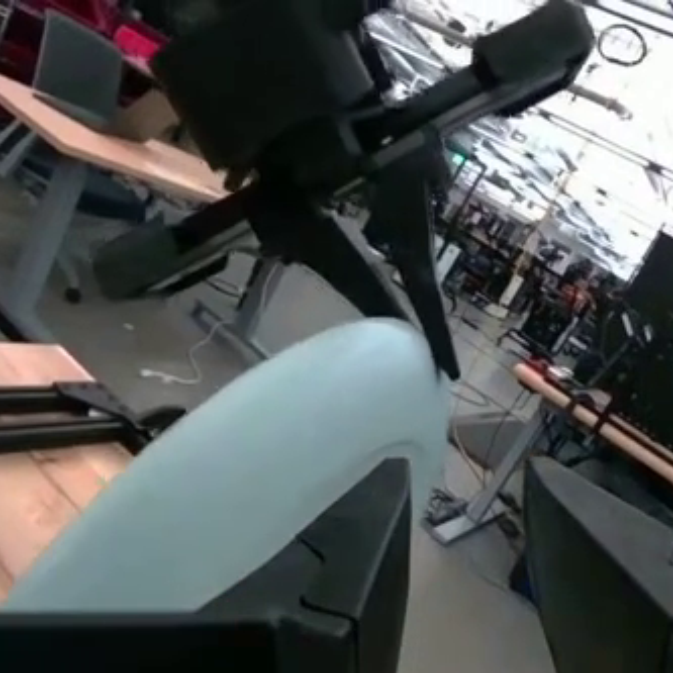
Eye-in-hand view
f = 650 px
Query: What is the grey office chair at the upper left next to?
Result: It is next to a desk with a wooden top.
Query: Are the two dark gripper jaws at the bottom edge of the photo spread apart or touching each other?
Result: Spread apart
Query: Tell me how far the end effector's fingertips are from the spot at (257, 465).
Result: 57 millimeters
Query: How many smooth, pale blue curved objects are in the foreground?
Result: One
